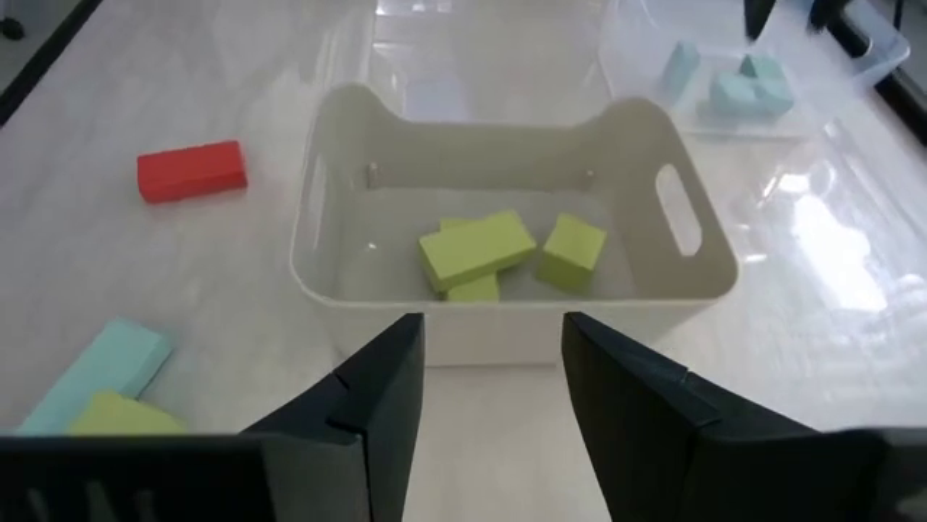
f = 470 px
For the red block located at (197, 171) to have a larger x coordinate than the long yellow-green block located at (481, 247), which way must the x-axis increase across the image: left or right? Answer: left
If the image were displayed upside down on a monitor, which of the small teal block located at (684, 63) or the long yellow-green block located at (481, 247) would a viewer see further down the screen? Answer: the small teal block
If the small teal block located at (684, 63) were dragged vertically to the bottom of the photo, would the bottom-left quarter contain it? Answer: no
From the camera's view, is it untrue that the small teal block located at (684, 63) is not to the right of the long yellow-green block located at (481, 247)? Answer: yes
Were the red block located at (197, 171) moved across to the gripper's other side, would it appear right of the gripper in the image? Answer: yes
